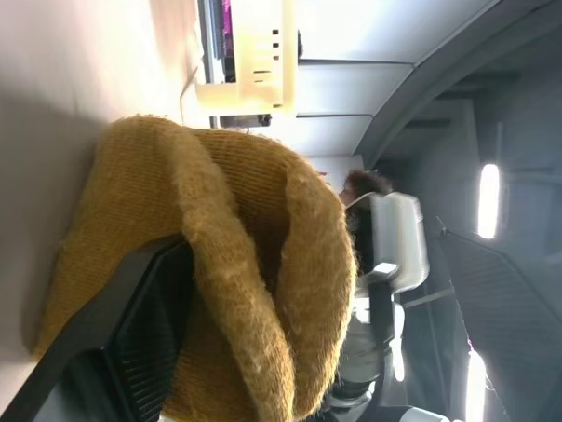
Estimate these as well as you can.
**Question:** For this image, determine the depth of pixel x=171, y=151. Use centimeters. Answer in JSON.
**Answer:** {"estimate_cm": 10.4}

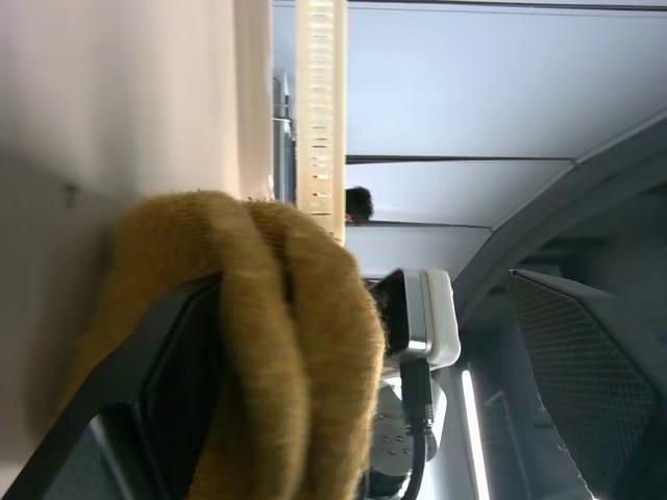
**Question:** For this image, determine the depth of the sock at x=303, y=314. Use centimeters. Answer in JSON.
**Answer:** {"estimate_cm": 8.3}

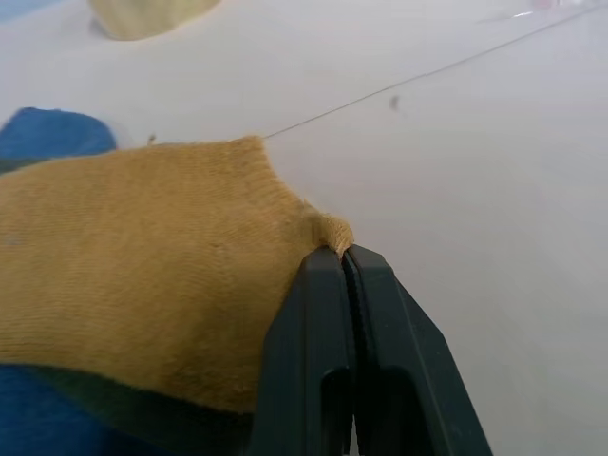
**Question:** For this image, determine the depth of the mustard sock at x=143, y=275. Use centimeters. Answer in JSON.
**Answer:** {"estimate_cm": 10.2}

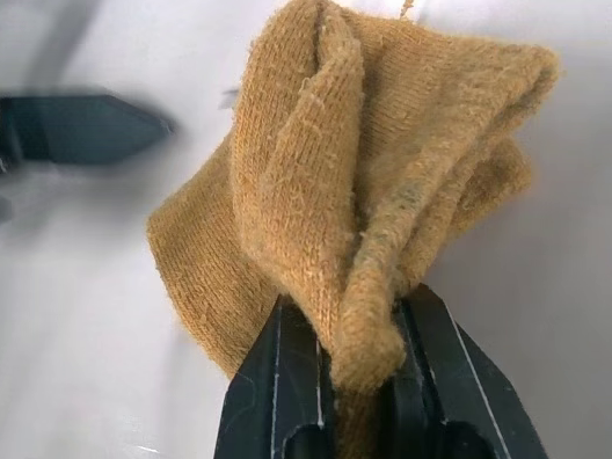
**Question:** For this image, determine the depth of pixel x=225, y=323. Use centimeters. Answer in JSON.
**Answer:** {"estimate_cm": 9.7}

